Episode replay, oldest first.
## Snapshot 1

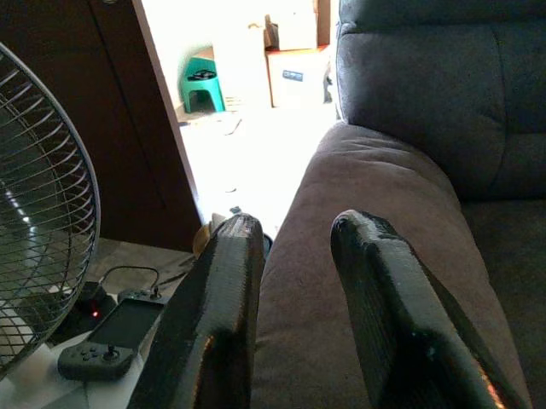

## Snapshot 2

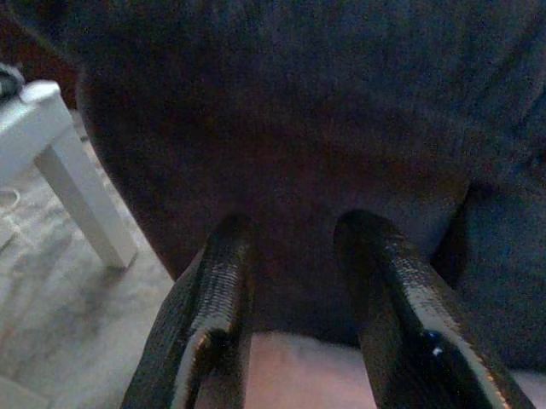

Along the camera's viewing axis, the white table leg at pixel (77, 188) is 0.517 m out.
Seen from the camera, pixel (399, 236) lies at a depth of 0.077 m.
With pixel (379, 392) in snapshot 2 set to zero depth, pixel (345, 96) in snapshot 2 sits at 0.032 m.
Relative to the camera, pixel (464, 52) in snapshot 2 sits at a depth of 0.094 m.
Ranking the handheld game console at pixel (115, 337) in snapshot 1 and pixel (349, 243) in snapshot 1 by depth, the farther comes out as the handheld game console at pixel (115, 337) in snapshot 1.
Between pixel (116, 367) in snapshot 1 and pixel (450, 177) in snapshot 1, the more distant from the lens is pixel (450, 177) in snapshot 1.
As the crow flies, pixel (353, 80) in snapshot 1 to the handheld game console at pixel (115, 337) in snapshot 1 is 0.613 m.
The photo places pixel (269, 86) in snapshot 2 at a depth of 0.105 m.
